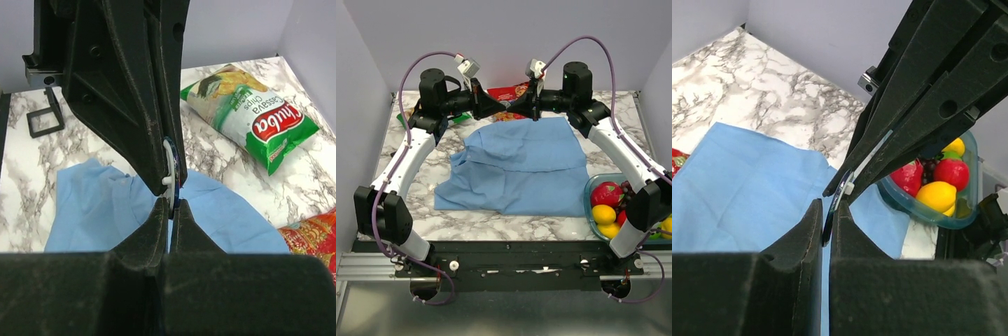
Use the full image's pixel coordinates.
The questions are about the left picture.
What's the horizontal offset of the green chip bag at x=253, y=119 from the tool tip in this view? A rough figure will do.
Right 0.14 meters
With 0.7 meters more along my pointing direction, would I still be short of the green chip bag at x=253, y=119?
No
